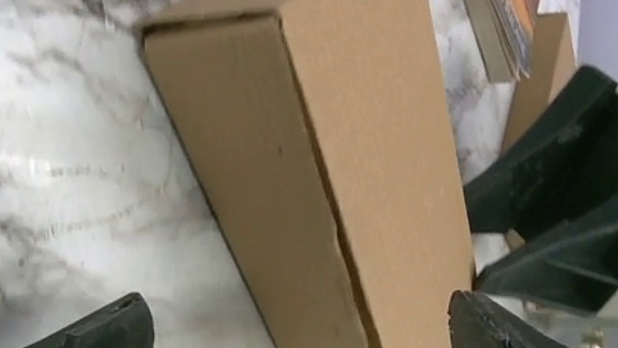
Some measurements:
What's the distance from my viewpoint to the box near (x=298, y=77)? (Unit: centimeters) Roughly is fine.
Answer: About 15 cm.
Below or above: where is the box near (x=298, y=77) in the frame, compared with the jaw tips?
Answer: Above.
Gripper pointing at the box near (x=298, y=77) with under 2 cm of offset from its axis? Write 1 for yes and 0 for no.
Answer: 0
